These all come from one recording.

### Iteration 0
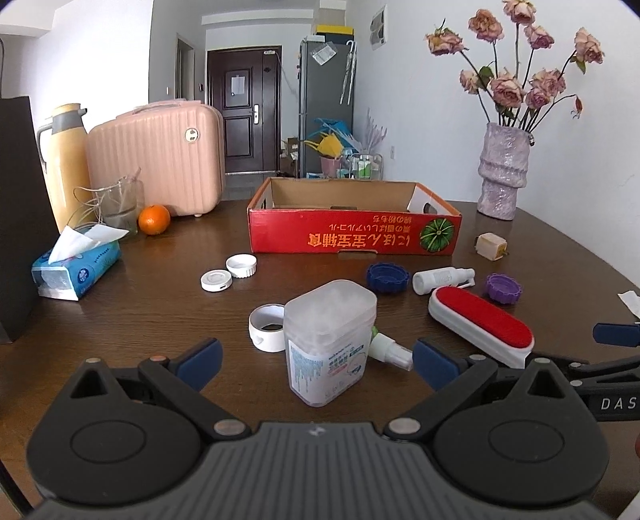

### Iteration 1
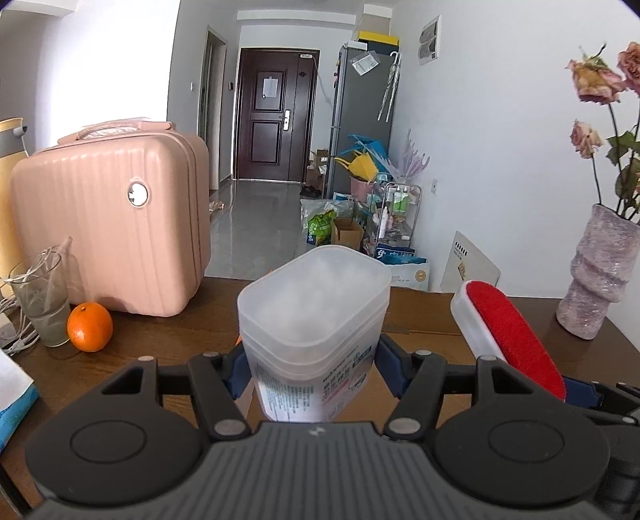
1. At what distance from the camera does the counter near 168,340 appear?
32.8 centimeters
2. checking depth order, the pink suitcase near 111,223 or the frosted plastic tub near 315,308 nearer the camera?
the frosted plastic tub
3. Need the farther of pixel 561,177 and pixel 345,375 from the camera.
pixel 561,177
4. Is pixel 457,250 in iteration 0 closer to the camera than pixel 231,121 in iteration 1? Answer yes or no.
yes
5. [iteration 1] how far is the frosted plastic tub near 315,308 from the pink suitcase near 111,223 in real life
29.8 centimeters
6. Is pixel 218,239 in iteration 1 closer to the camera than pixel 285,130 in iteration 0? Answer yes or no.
yes
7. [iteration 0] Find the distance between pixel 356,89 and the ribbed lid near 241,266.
289.5 centimeters
